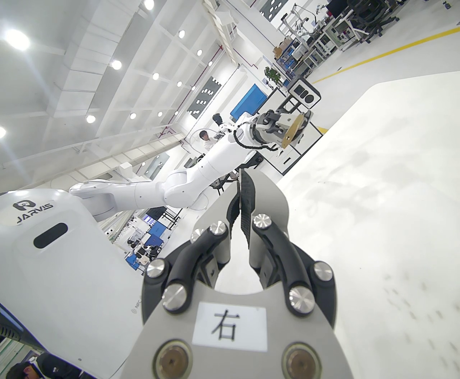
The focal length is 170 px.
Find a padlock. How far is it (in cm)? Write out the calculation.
Position in the image: (291, 131)
Edge pixels: (283, 148), (301, 114)
Span in pixels = √((301 - 283)² + (148 - 114)²) = 38 px
Physical span ≈ 5.8 cm
Distance from the camera = focal length · physical span / span in pixels = 170 · 5.8 / 38 = 25.9 cm
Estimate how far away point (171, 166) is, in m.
6.31
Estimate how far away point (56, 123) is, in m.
3.11
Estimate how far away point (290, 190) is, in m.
0.57
